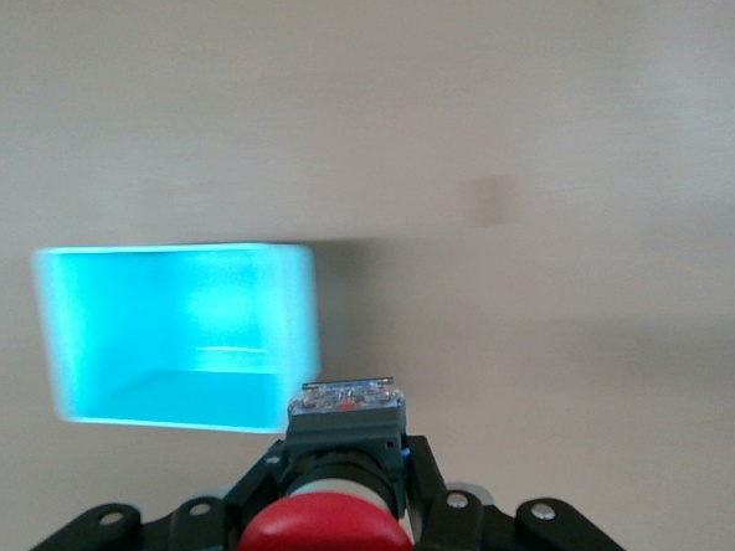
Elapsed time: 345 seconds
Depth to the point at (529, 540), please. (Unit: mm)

It's roughly 99 mm from the lens.

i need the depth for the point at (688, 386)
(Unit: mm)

Close to 282 mm.

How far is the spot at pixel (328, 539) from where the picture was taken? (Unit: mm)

Estimated at 99 mm.

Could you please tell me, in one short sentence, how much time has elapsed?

The elapsed time is 345 seconds.

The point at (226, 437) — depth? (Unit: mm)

Its depth is about 356 mm.

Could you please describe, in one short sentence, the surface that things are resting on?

It is a plain, smooth-looking greyish-beige surface.

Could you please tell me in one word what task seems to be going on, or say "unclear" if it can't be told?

Unclear

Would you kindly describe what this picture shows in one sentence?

A bright blue, open, box-like container sits on a plain greyish-beige surface, with black mechanical parts and a rounded red piece visible at the bottom edge.

